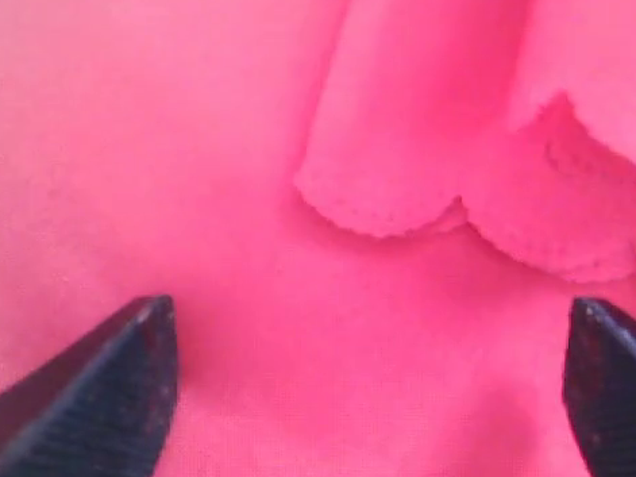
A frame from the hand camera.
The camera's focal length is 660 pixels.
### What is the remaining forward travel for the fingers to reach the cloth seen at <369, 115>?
2.1 cm

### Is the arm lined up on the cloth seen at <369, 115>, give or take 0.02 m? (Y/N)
N

